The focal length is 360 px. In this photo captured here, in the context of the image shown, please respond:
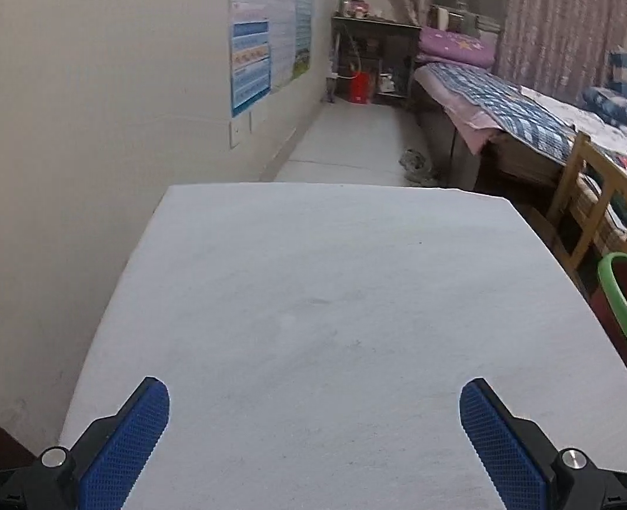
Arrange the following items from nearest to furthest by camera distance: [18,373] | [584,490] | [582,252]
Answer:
[584,490] < [18,373] < [582,252]

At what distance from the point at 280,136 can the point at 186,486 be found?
1.547 m

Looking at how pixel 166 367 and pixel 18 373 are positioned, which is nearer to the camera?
pixel 166 367

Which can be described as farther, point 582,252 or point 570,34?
point 570,34

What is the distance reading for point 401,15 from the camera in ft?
8.288

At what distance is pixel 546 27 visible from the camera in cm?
220.2

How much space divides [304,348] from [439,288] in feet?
0.527

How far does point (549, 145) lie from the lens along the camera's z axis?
864mm

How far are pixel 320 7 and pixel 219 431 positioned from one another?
2428 millimetres

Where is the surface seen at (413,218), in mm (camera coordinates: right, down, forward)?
(132, -50, 470)

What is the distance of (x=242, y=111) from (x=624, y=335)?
110.9cm

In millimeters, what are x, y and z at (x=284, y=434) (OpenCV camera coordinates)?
(-21, 126, 232)

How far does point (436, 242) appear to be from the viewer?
42.9 centimetres

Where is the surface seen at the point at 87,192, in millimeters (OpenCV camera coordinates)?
(-350, -104, 479)

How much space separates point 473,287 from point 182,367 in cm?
30.2

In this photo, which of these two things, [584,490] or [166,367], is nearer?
[584,490]

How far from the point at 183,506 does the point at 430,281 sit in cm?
31.3

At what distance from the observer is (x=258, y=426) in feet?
0.774

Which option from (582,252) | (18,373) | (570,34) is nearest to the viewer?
(18,373)

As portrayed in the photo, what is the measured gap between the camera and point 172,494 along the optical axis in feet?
0.613

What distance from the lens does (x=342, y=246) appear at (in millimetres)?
410

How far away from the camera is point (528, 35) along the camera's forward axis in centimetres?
230.2

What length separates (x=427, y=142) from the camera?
6.315 ft
